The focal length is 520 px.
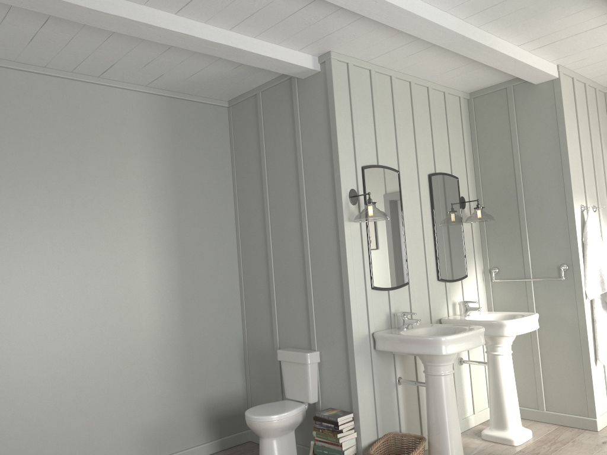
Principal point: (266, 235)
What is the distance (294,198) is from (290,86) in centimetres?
81

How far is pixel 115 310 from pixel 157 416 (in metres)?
0.83

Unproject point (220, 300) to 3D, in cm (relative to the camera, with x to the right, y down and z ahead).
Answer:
(-37, 51, 416)

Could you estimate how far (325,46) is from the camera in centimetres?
340

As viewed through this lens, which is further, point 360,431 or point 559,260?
point 559,260

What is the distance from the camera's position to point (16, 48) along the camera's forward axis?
313 cm

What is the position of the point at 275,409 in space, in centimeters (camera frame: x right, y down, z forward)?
(6, 115, 349)

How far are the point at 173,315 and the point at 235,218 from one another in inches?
37.7

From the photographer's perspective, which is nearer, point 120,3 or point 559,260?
point 120,3

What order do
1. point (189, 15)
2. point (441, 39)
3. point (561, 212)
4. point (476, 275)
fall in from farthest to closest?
point (476, 275) > point (561, 212) > point (441, 39) > point (189, 15)

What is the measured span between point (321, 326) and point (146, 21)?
2.18 meters

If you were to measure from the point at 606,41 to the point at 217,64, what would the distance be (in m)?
2.70

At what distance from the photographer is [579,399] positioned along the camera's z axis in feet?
13.0

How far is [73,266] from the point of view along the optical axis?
3.43 metres

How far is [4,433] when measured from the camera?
10.1 feet

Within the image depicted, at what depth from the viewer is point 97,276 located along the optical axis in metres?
3.53

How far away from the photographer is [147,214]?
3813 mm

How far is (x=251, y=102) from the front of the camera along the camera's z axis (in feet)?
13.6

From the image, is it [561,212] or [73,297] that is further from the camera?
[561,212]

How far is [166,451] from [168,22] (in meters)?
2.84

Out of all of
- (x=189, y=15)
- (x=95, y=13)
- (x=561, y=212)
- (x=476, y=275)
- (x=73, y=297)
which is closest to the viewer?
(x=95, y=13)

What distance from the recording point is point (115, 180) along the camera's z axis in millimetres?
3679

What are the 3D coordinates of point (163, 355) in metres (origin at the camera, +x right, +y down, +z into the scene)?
(-0.75, 0.87, 3.79)
